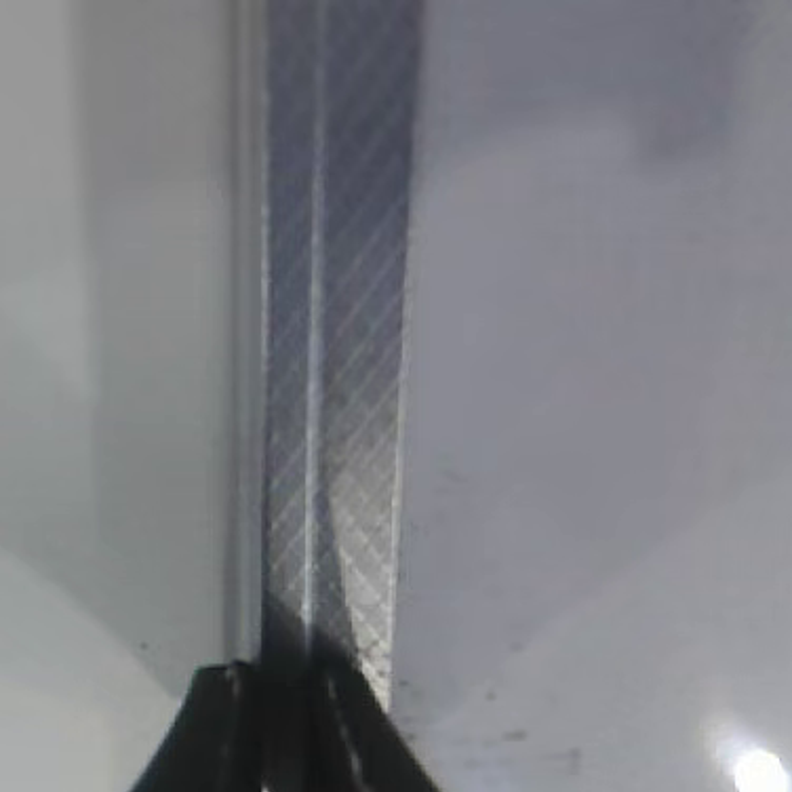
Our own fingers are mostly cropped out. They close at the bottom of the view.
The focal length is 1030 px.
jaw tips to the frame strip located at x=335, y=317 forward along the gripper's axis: 2.5 centimeters.
